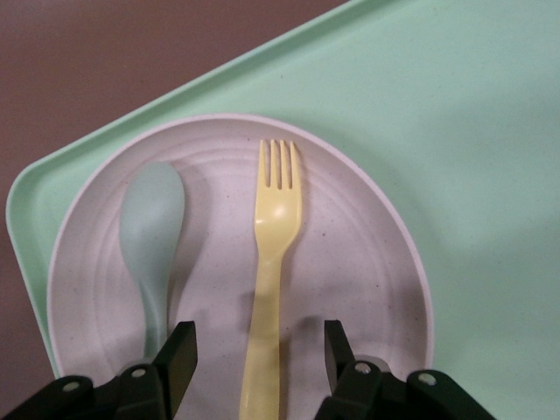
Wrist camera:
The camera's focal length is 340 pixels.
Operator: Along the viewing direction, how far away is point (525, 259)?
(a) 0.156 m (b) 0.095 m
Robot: (a)
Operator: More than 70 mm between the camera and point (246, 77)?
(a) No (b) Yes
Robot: (b)
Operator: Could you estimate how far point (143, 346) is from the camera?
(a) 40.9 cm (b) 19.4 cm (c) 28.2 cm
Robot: (b)
